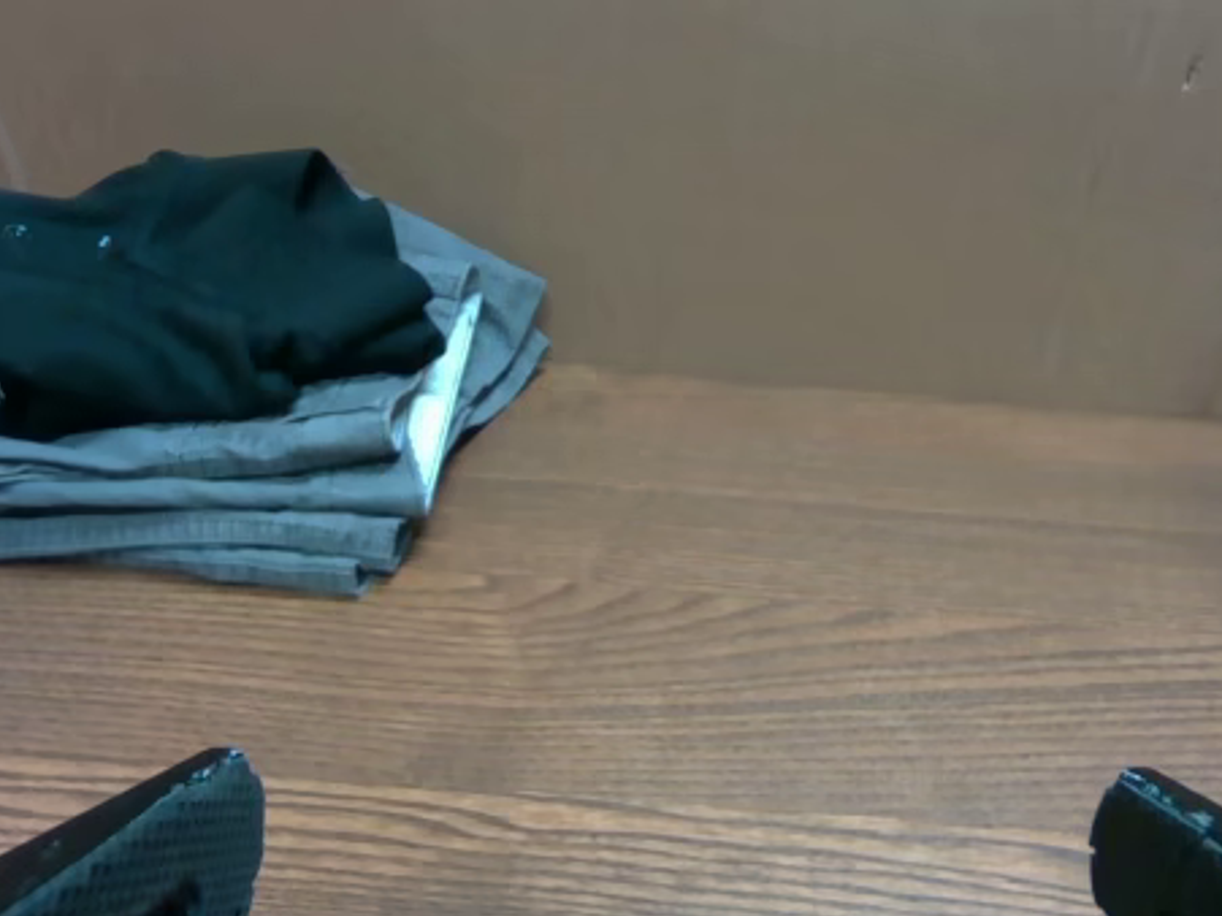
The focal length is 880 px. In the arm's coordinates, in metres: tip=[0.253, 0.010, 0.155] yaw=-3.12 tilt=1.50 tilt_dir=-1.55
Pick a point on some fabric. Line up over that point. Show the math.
Fabric: at (199, 288)
Going straight down, the gripper lands: below the picture
Error right in the picture ≈ -0.222 m
Error up in the picture ≈ 0.332 m
Picture right, in the arm's axes = (cos(yaw), sin(yaw)) = (cos(-3.12), sin(-3.12)) = (-1.000, -0.022)
Picture up, in the arm's axes = (-sin(yaw), cos(yaw)) = (0.022, -1.000)
Move = error right · picture right + error up · picture up = -0.222 · (-1.000, -0.022) + 0.332 · (0.022, -1.000) = (0.229, -0.327) m
Goal = tip + move = (0.253, 0.010) + (0.229, -0.327) = (0.482, -0.317) m
Length of the move = √(0.229² + (-0.327)²) = 0.399 m
Lined up to begin with (within 0.02 m)? 0.399 ≥ 0.02, so no
